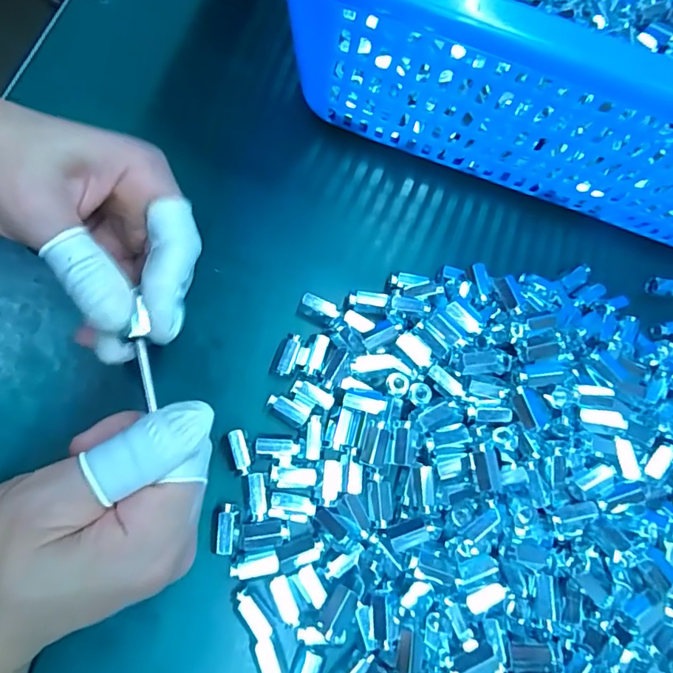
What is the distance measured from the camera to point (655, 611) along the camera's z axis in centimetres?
22.6

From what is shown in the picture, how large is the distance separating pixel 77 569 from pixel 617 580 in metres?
0.22

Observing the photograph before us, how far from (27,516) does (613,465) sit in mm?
244

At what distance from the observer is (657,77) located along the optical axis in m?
0.18

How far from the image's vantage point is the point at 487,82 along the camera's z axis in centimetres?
21.9

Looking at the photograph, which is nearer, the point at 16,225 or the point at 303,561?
the point at 16,225

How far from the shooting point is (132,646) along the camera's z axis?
22.4 centimetres

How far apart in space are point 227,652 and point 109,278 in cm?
16.9

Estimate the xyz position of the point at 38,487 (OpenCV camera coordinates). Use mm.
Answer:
(-96, 48, 165)

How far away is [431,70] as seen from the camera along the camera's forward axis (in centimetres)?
22.4

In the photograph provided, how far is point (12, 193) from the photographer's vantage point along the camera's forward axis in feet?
0.61

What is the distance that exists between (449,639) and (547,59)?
23.6 cm

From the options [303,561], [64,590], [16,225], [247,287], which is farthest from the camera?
[247,287]

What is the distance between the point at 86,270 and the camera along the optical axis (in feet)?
0.64

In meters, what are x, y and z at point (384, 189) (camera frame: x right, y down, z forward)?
(0.031, -0.098, 0.332)

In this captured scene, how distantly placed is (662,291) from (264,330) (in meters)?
0.24

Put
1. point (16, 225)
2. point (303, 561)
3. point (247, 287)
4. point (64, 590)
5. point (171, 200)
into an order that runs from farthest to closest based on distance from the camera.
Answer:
point (247, 287) > point (303, 561) > point (171, 200) > point (16, 225) > point (64, 590)

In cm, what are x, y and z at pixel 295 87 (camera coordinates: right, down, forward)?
(-2.4, -14.8, 29.6)

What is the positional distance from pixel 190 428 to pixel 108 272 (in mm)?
71

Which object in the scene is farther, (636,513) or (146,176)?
(636,513)

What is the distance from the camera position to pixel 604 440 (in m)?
0.25

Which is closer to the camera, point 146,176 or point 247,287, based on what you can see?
point 146,176

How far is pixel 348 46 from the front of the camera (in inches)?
8.85
